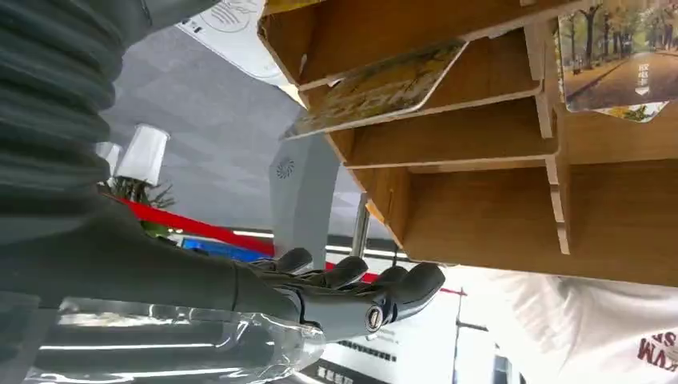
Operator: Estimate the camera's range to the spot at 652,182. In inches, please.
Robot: 6.7in
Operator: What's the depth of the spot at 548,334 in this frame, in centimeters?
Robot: 55.8cm
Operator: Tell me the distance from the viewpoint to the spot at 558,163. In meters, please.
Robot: 0.143m
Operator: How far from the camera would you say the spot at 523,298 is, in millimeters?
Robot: 564mm
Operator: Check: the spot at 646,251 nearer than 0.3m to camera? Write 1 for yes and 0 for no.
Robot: 1
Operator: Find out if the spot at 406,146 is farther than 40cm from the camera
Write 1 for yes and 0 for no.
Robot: 0
